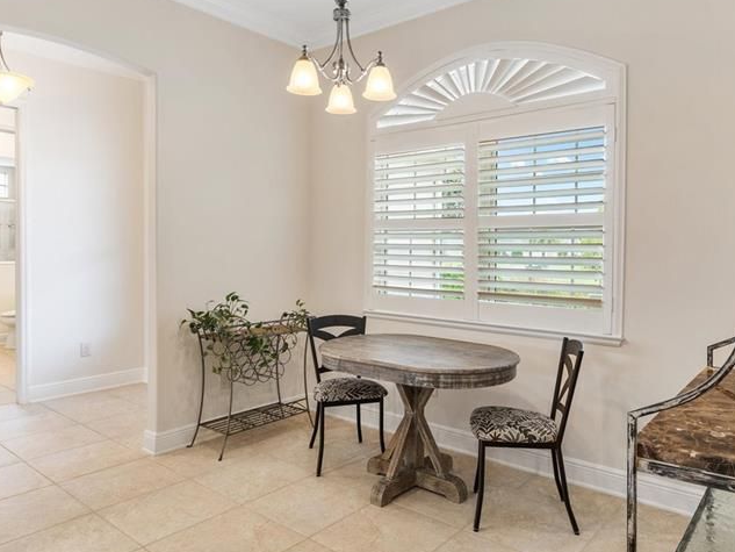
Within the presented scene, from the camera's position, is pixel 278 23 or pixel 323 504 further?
pixel 278 23

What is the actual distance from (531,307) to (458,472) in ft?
3.55

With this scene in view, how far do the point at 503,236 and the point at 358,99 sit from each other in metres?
1.64

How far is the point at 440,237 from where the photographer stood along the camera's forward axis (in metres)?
3.84

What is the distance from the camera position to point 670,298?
2864 millimetres

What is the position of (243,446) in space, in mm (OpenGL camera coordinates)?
(-817, -1131, -3901)

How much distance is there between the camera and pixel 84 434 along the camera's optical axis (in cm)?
423

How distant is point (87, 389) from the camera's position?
5.40 m

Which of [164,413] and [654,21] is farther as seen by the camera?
[164,413]

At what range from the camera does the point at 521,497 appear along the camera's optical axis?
10.1ft

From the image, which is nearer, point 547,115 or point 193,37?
point 547,115

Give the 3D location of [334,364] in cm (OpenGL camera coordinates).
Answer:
(-16, -45, -296)

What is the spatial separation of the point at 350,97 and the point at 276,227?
6.30 feet

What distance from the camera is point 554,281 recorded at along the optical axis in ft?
10.8

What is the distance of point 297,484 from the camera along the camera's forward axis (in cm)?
330

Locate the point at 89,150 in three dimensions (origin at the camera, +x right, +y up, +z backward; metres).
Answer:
(-2.54, 1.17, -5.34)

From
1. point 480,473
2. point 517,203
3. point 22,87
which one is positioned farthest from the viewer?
point 22,87

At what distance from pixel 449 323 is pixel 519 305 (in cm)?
52

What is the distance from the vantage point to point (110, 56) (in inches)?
137

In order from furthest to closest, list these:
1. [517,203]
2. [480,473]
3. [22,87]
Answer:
[22,87] → [517,203] → [480,473]

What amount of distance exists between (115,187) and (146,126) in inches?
78.7

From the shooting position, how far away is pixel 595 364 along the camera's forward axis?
314 cm

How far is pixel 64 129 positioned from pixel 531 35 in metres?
4.12
